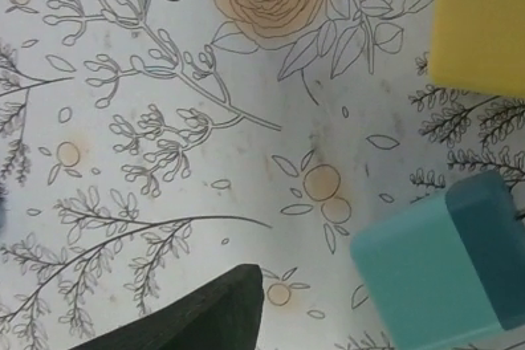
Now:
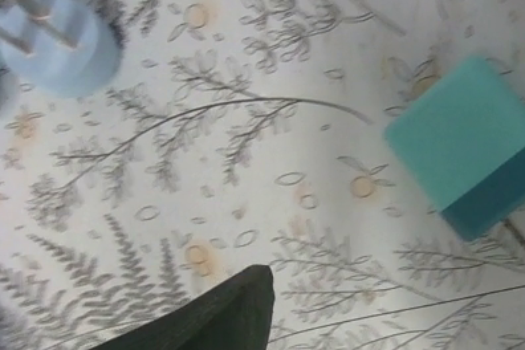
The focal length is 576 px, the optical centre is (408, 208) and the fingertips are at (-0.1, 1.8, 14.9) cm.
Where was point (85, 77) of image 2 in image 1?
out of view
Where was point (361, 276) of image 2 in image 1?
out of view
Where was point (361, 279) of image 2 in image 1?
out of view
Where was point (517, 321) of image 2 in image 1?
out of view
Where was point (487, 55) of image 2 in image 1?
[369, 132]
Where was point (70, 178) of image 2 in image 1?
out of view
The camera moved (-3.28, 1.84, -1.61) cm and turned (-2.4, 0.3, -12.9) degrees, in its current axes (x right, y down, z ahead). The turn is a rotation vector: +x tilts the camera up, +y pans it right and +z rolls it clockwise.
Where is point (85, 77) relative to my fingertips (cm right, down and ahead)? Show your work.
Match in image 1: out of view, so can't triangulate
Depth ≈ 21.0 cm
Right of the camera = (x - centre x) * depth / focal length = (85 - 408) * 21.0 / 576 = -11.8 cm
Down from the camera = (y - centre y) * depth / focal length = (77 - 208) * 21.0 / 576 = -4.8 cm
From the fingertips = (right, down, depth) - fingertips = (-11.8, -4.8, 21.0) - (-0.1, 1.8, 14.9) = (-11.7, -6.6, 6.1) cm
Between the fingers? no
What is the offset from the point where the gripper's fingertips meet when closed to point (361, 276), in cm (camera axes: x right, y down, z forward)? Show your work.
Match in image 1: out of view, so can't triangulate
Depth ≈ 21.9 cm
Right of the camera = (x - centre x) * depth / focal length = (361 - 408) * 21.9 / 576 = -1.8 cm
Down from the camera = (y - centre y) * depth / focal length = (276 - 208) * 21.9 / 576 = 2.6 cm
From the fingertips = (right, down, depth) - fingertips = (-1.8, 2.6, 21.9) - (-0.1, 1.8, 14.9) = (-1.7, 0.8, 7.0) cm
Between the fingers? no
